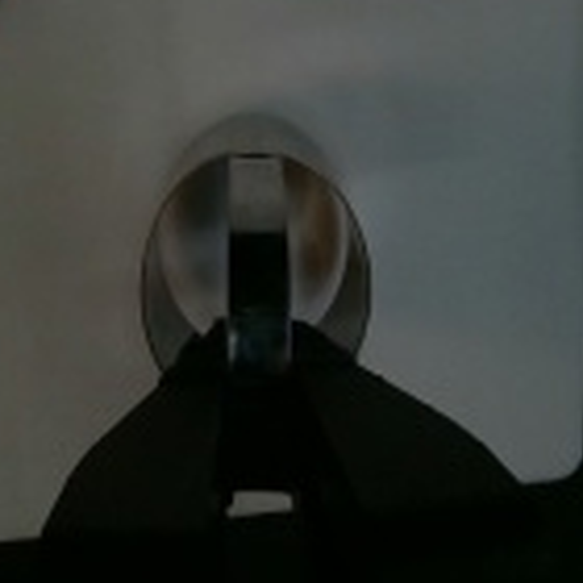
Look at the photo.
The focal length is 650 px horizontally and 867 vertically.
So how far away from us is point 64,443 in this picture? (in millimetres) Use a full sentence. The range from the camera to point 64,443 is 232 millimetres.
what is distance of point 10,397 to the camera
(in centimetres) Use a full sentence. Along the camera's viewing axis, point 10,397 is 22.6 centimetres out.
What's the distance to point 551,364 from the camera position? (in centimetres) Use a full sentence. Relative to the camera, point 551,364 sits at a depth of 23.3 centimetres.
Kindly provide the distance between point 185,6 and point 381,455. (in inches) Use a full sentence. The real-world distance between point 185,6 and point 381,455 is approximately 5.6 inches.
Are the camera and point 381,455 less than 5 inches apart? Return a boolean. true
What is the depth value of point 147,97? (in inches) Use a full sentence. The range from the camera to point 147,97 is 7.9 inches.
